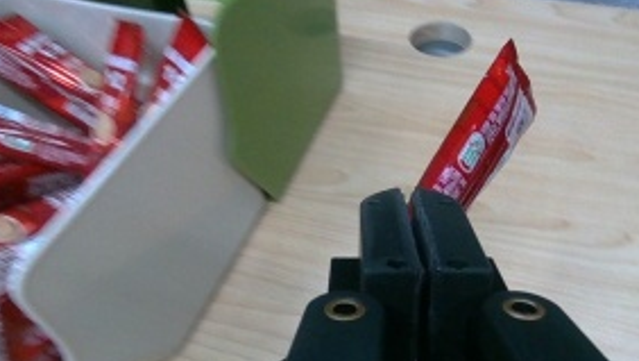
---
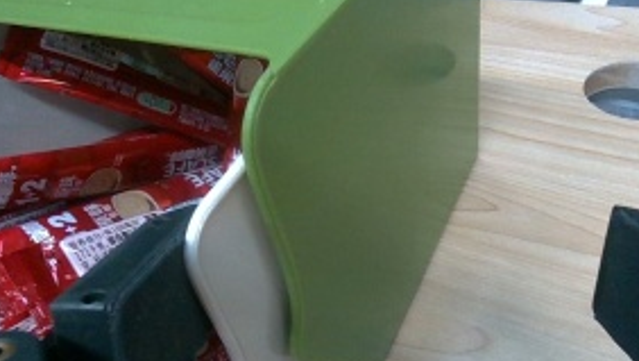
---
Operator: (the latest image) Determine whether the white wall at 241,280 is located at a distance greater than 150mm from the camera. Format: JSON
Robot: {"result": false}
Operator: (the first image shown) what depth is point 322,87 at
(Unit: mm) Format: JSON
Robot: {"result_mm": 332}
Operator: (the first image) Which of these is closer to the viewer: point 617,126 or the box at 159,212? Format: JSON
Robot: {"result": "box at 159,212"}
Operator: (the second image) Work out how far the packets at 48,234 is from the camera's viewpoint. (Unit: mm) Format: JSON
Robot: {"result_mm": 139}
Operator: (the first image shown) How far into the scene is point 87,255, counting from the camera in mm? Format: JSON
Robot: {"result_mm": 167}
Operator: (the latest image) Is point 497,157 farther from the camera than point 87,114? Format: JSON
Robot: {"result": true}
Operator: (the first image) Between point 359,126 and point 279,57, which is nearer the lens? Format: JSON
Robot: {"result": "point 279,57"}
